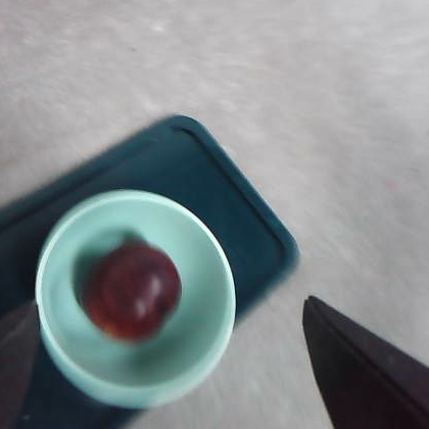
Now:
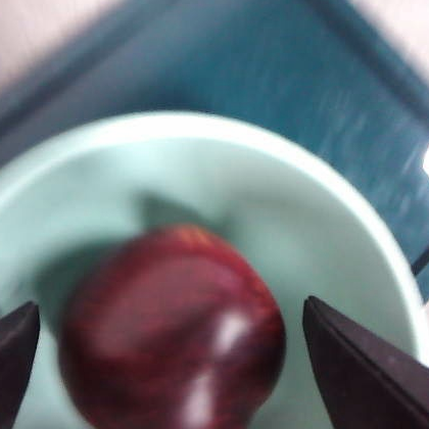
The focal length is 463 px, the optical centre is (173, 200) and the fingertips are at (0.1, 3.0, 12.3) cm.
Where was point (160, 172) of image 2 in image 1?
[137, 218]
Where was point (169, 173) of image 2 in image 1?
[140, 219]
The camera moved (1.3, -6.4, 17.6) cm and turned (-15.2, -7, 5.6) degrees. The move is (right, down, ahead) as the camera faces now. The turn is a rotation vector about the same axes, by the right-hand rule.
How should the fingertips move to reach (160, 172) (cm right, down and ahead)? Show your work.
Same point in image 1: (137, 218)
Lens distortion: small
With the camera's turn undone = (137, 218) rotated by (15.2, 7, -5.6) degrees = (190, 94)
Parallax in y = 94 - 172 = -78 px
Pixels from centre = 94 - 200 = -106 px
Depth = (focal length * move down - pixels from centre * move ahead) / parallax = (463 * (-6.4) - (-106) * 17.6) / (-78) = (-2963.2 - (-1865.6)) / (-78) = -1097.6 / (-78) = 14.1 cm
Right of the camera = (x - centre x) * depth / focal length = (160 - 173) * 14.1 / 463 = -0.4 cm
Down from the camera = (y - centre y) * depth / focal length = (172 - 200) * 14.1 / 463 = -0.9 cm
From the fingertips = (right, down, depth) - fingertips = (-0.4, -0.9, 14.1) - (0.1, 3.0, 12.3) = (-0.5, -3.9, 1.8) cm
Would the fingertips close on that exact spot? no
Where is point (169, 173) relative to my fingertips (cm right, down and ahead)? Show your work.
Same point in image 1: (140, 219)
Lens distortion: small
With the camera's turn undone = (140, 219) rotated by (15.2, 7, -5.6) degrees = (193, 95)
Parallax in y = 95 - 173 = -78 px
Pixels from centre = 95 - 200 = -105 px
Depth = (focal length * move down - pixels from centre * move ahead) / parallax = (463 * (-6.4) - (-105) * 17.6) / (-78) = (-2963.2 - (-1848)) / (-78) = -1115.2 / (-78) = 14.3 cm
Right of the camera = (x - centre x) * depth / focal length = (169 - 173) * 14.3 / 463 = -0.1 cm
Down from the camera = (y - centre y) * depth / focal length = (173 - 200) * 14.3 / 463 = -0.8 cm
From the fingertips = (right, down, depth) - fingertips = (-0.1, -0.8, 14.3) - (0.1, 3.0, 12.3) = (-0.2, -3.8, 2.0) cm
Would the fingertips close on that exact spot? no
